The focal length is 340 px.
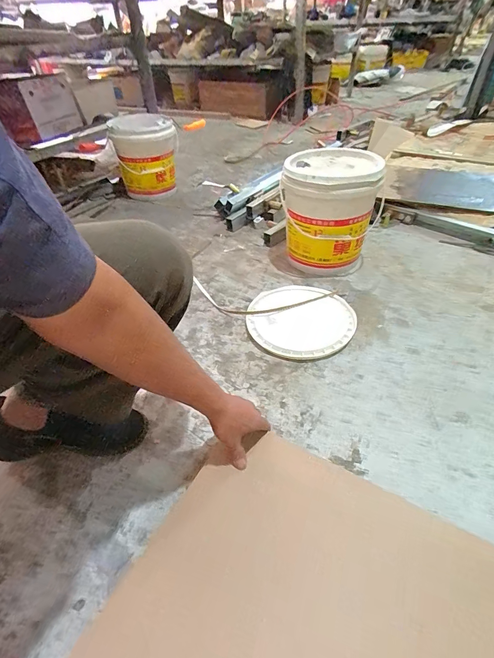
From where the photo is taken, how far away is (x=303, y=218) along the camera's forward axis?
96.5cm

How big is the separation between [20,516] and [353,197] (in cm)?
95.4

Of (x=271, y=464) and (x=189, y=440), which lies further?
(x=189, y=440)

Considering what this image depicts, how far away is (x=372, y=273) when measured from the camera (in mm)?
1069

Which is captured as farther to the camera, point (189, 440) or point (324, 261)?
point (324, 261)

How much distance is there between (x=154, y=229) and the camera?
1.354ft

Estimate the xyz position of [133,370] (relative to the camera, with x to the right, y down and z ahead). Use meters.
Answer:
(-0.123, 0.045, 0.370)

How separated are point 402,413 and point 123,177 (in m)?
1.585

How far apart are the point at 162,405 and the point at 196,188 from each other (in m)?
1.326

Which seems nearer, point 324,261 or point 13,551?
point 13,551

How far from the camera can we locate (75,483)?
60.4 centimetres

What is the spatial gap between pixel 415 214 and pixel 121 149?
1.244 meters

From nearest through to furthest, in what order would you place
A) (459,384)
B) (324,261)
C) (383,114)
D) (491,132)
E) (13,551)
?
(13,551), (459,384), (324,261), (491,132), (383,114)

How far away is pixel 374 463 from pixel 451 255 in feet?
2.669

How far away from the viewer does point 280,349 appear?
818 millimetres

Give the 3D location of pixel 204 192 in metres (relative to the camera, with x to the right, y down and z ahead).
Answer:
(-0.208, -0.673, 1.681)

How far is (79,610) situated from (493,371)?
2.888 feet

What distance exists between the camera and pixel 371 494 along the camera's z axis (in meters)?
0.520

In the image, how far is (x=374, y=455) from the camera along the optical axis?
61.9cm

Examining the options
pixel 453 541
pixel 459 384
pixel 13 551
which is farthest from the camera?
pixel 459 384

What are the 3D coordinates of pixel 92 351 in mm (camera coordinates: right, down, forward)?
(-153, 22, 337)

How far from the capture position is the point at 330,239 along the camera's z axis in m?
0.958

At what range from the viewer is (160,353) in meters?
0.375
